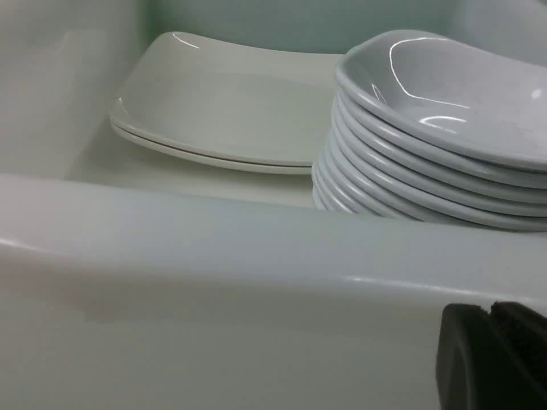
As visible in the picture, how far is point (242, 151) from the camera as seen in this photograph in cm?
39.8

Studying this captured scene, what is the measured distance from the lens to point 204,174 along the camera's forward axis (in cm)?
40.4

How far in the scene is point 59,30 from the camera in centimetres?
37.2

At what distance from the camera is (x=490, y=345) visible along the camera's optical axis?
0.314ft

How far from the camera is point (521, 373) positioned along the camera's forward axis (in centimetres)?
8.8

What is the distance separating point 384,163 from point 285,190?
0.210 meters

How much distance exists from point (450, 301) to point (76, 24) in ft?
1.227

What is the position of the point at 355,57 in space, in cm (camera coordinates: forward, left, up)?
(22.9, -3.7, 6.6)

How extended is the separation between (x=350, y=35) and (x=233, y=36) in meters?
0.128

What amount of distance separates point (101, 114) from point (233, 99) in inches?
4.60

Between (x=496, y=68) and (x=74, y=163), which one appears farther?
(x=74, y=163)

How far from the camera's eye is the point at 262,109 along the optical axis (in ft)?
1.552

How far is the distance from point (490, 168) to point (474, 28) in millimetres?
399

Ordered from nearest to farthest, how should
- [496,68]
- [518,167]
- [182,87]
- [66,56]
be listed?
[518,167] < [496,68] < [66,56] < [182,87]

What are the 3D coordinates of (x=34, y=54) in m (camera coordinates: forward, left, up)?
(0.341, 0.155, 0.097)

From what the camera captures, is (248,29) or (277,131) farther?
(248,29)

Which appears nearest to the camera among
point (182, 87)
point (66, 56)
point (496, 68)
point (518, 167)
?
point (518, 167)

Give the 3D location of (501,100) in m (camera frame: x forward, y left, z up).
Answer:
(0.254, -0.113, 0.052)

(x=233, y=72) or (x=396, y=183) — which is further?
(x=233, y=72)

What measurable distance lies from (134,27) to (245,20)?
12.0cm

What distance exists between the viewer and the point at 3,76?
0.307 m

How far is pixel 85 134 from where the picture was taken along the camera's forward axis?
41.9 centimetres

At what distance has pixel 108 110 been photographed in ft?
1.491
